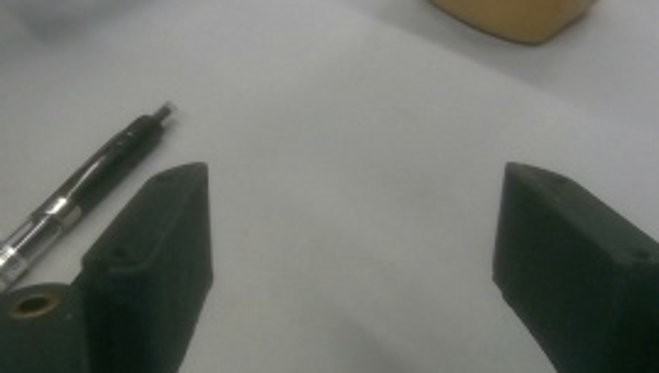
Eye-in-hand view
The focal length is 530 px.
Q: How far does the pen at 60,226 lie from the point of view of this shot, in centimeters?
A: 16.8 centimeters.
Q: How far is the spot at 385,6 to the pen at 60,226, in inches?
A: 6.9 inches.
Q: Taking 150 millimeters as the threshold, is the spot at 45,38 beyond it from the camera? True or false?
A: True.
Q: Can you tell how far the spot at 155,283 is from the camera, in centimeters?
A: 6.9 centimeters.
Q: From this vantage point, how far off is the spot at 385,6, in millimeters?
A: 255 millimeters.
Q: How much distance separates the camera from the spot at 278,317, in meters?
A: 0.152 meters.
